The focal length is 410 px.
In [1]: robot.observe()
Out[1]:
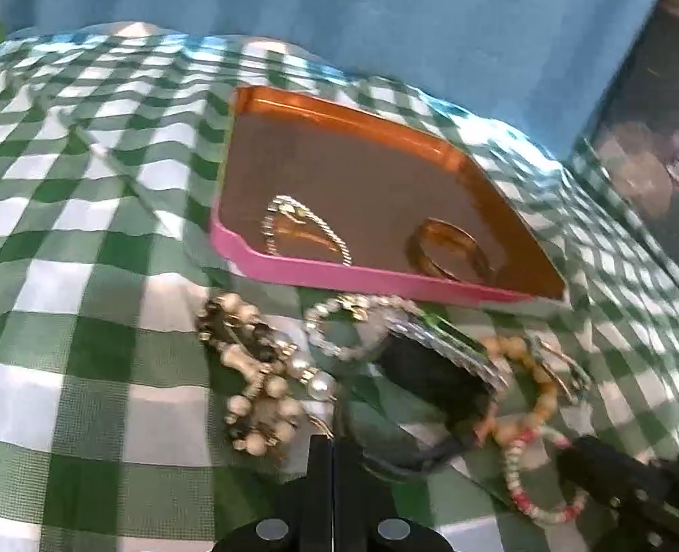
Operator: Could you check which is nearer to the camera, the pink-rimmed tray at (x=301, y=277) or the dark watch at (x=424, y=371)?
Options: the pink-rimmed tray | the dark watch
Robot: the dark watch
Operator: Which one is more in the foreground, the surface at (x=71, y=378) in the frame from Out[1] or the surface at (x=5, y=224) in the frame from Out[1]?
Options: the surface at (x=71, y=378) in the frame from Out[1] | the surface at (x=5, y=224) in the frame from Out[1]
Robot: the surface at (x=71, y=378) in the frame from Out[1]
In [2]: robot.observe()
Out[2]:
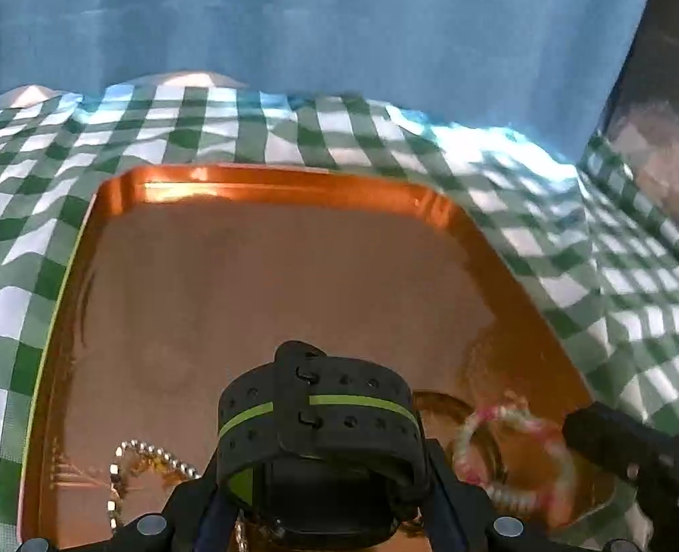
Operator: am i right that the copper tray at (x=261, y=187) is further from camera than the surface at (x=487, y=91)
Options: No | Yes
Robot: No
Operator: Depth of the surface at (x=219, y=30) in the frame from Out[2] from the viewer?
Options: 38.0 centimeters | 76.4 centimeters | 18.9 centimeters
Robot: 38.0 centimeters
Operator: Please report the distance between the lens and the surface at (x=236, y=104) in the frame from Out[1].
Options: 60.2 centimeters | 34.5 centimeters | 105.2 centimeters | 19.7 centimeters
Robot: 34.5 centimeters
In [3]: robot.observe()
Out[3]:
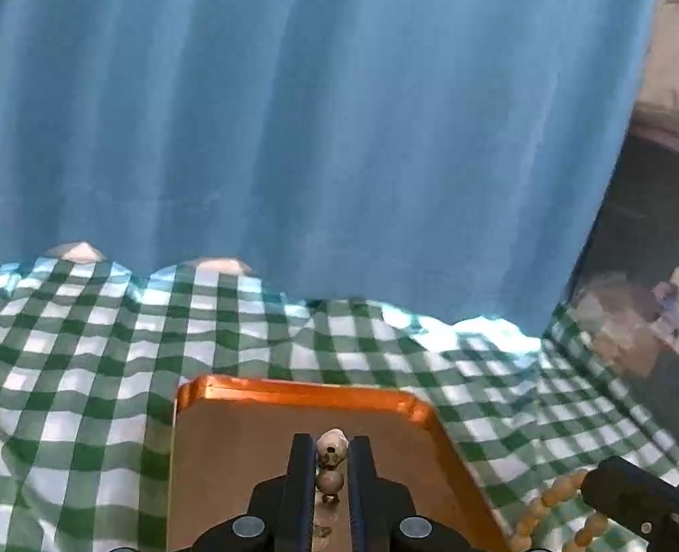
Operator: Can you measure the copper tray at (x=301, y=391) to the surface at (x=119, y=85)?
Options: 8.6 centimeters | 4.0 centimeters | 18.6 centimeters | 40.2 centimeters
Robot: 40.2 centimeters
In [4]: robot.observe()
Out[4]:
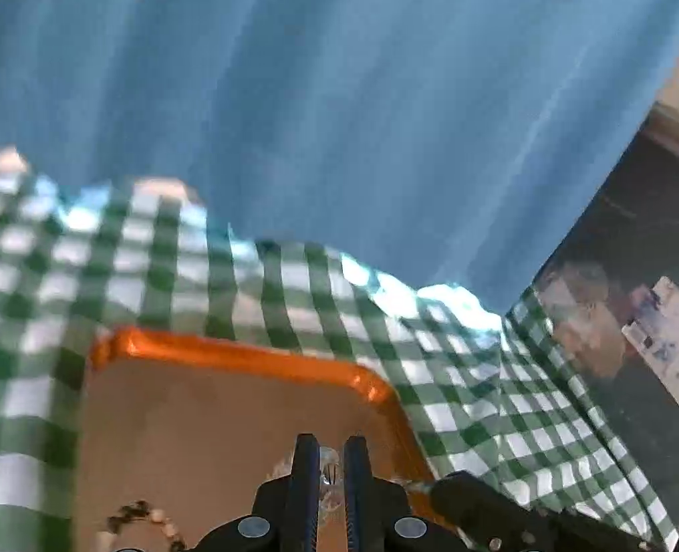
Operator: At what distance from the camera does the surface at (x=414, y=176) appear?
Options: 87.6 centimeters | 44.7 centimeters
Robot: 44.7 centimeters
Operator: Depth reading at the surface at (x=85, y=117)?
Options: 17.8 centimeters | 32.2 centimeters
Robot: 32.2 centimeters
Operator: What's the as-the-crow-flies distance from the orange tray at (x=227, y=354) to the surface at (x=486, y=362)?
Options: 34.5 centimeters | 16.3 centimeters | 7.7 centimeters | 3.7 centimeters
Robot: 34.5 centimeters
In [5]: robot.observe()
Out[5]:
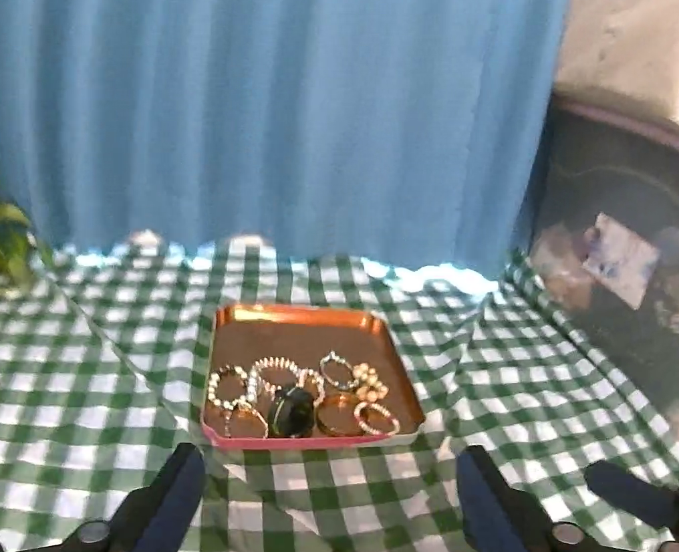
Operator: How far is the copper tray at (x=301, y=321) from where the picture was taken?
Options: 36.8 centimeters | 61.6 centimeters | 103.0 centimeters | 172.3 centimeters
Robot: 61.6 centimeters
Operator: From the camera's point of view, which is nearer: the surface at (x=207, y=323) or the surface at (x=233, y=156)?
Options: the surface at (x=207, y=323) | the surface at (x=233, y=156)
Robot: the surface at (x=207, y=323)
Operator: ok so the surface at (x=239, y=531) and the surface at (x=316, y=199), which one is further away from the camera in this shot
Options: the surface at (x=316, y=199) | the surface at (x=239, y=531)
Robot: the surface at (x=316, y=199)
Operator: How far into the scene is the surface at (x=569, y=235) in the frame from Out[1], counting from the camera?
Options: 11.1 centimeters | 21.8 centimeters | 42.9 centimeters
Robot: 42.9 centimeters
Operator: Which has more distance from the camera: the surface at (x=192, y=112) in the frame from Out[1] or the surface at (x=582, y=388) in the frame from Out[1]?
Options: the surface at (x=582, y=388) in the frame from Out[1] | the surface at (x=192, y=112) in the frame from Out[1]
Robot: the surface at (x=192, y=112) in the frame from Out[1]
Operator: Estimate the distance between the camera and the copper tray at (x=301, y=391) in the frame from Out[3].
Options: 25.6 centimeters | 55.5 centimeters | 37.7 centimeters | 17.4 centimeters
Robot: 37.7 centimeters
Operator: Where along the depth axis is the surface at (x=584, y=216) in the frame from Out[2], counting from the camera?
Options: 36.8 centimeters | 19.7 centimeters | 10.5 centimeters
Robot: 36.8 centimeters
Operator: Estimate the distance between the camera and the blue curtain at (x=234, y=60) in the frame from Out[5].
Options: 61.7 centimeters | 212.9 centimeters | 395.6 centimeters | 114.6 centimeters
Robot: 61.7 centimeters
